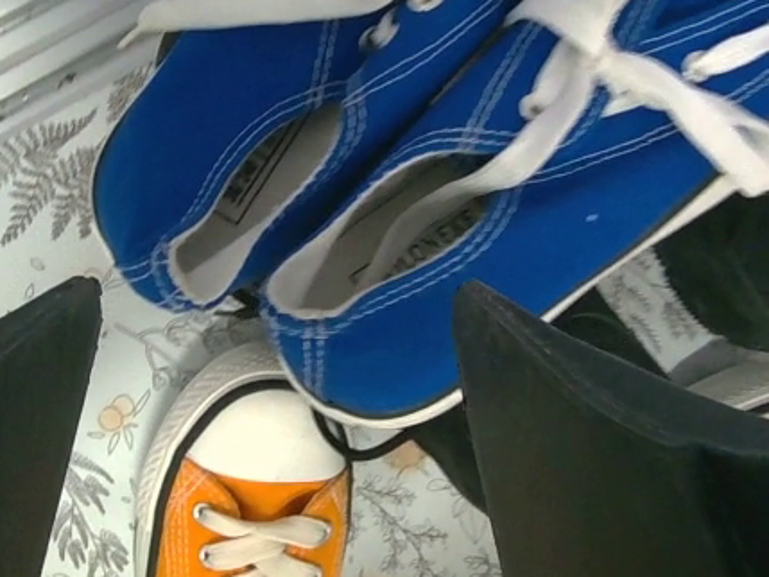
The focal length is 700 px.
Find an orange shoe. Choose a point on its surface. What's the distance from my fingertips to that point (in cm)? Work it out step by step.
Where the fingertips would meet: pixel (272, 292), depth ≈ 14.9 cm
Orange shoe: pixel (242, 491), depth ≈ 26.5 cm
Forward = object depth − fingertip depth = 26.5 − 14.9 = 11.6 cm
Right of the fingertips ≈ -1.4 cm
Down from the fingertips ≈ 9.1 cm
Straight-line distance = √(forward² + right² + down²) = √(11.6² + (-1.4)² + 9.1²) = 14.8 cm
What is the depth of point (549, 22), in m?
0.20
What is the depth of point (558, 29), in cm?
19.4
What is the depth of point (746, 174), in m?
0.20
